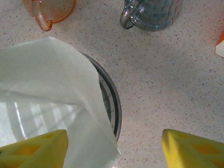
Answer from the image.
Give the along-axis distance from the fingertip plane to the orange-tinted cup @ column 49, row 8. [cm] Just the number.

25.9

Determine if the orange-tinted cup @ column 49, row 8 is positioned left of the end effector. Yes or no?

yes

